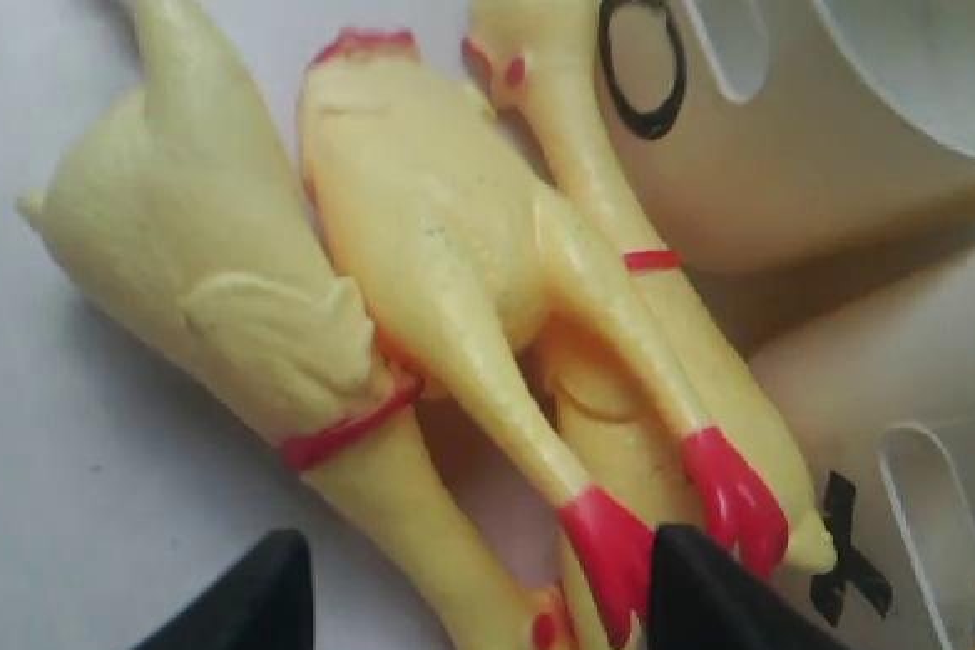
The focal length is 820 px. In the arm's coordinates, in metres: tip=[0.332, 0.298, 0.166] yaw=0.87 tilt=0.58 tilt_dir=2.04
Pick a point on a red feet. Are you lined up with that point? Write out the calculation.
Red feet: pixel (743, 513)
Spot straight below the gripper: (343, 539)
Error right in the image ≈ 0.095 m
Error up in the image ≈ 0.010 m
Image right, in the arm's axes = (cos(yaw), sin(yaw)) = (cos(0.87), sin(0.87)) = (0.645, 0.764)
Image up, in the arm's axes = (-sin(yaw), cos(yaw)) = (-0.764, 0.645)
Move = error right × image right + error up × image up = 0.095 × (0.645, 0.764) + 0.010 × (-0.764, 0.645) = (0.054, 0.079) m
Goal = tip + move = (0.332, 0.298) + (0.054, 0.079) = (0.386, 0.377) m
Distance to move = √(0.054² + 0.079²) = 0.096 m
Lined up (within 0.02 m)? 0.096 ≥ 0.02, so no
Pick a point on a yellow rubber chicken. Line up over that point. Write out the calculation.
Yellow rubber chicken: pixel (171, 216)
Spot straight below the gripper: (343, 539)
Error right in the image ≈ -0.057 m
Error up in the image ≈ 0.086 m
Image right, in the arm's axes = (cos(yaw), sin(yaw)) = (cos(0.87), sin(0.87)) = (0.645, 0.764)
Image up, in the arm's axes = (-sin(yaw), cos(yaw)) = (-0.764, 0.645)
Move = error right × image right + error up × image up = -0.057 × (0.645, 0.764) + 0.086 × (-0.764, 0.645) = (-0.102, 0.012) m
Goal = tip + move = (0.332, 0.298) + (-0.102, 0.012) = (0.230, 0.310) m
Distance to move = √((-0.102)² + 0.012²) = 0.103 m
Lined up already (within 0.02 m)? 0.103 ≥ 0.02, so no
